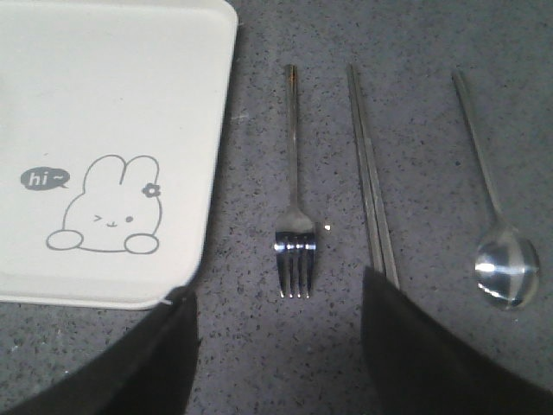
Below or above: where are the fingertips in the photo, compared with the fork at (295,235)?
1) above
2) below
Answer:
2
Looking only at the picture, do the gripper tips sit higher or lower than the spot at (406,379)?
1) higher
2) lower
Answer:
1
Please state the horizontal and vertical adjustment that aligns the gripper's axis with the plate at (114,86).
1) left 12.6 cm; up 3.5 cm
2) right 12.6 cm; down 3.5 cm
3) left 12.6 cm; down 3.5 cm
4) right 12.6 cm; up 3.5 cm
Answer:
1
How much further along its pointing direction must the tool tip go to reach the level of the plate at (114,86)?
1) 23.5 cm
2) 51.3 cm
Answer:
1
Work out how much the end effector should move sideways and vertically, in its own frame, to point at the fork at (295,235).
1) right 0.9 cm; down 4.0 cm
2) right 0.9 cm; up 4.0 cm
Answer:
1
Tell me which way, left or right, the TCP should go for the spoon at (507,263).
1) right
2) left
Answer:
1
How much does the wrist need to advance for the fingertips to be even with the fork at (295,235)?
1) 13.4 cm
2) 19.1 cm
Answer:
1
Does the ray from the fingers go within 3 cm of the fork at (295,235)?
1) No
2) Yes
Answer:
1
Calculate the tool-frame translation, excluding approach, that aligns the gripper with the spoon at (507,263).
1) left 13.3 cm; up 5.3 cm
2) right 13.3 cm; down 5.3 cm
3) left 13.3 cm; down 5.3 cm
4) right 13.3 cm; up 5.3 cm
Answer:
2
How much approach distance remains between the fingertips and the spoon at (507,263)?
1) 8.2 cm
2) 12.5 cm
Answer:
2
